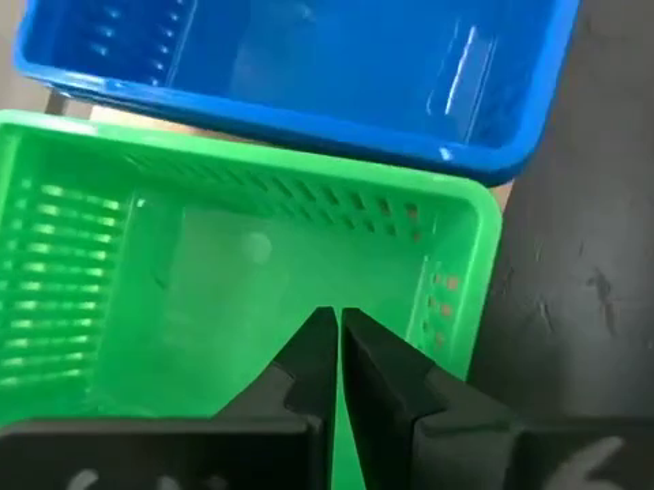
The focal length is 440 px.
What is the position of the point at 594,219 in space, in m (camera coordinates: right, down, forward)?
(0.115, -0.011, 0.196)

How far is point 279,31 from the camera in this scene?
0.619 ft

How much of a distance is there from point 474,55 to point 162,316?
177 millimetres

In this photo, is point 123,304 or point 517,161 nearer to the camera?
point 517,161

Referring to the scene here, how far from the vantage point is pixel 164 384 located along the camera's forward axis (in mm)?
208

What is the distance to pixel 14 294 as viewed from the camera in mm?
163

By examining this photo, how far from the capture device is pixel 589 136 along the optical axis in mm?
199

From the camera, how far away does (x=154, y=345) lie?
0.211m

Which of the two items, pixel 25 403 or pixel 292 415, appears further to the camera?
pixel 25 403

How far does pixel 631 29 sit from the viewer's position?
0.198 metres

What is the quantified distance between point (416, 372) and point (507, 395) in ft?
0.497

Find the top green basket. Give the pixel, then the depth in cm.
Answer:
(172,272), 21.2 cm

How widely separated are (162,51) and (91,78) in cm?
6.2

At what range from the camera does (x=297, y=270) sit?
199 millimetres

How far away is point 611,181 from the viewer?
0.196 m

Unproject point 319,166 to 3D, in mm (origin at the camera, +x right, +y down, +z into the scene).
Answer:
(-2, -19, 108)

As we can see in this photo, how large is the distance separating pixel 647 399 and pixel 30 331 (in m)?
0.255

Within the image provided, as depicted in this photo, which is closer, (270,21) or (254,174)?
(254,174)
